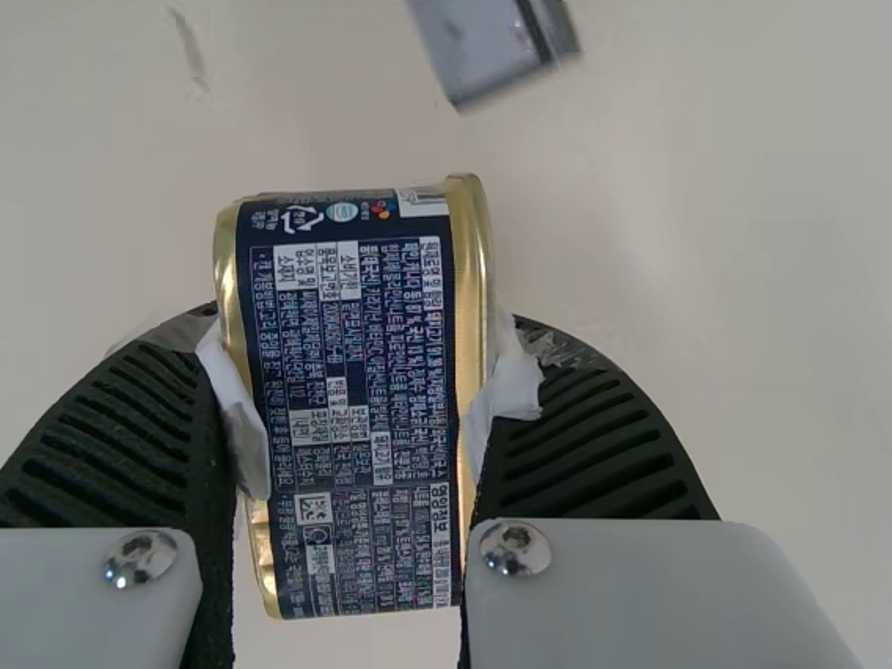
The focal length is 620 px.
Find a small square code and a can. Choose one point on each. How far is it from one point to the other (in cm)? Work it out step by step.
Small square code: pixel (314, 508), depth ≈ 10.9 cm
Can: pixel (420, 470), depth ≈ 10.9 cm
Gap in the image plane ≈ 2.0 cm
Depth gap = 10.9 - 10.9 = 0.0 cm
Total distance = sqrt(gap in the image plane^2 + depth gap^2) = sqrt(2.0^2 + 0.0^2) = 2.0 cm
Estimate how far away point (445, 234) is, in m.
0.098
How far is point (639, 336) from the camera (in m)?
0.239
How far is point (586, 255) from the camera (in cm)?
22.8
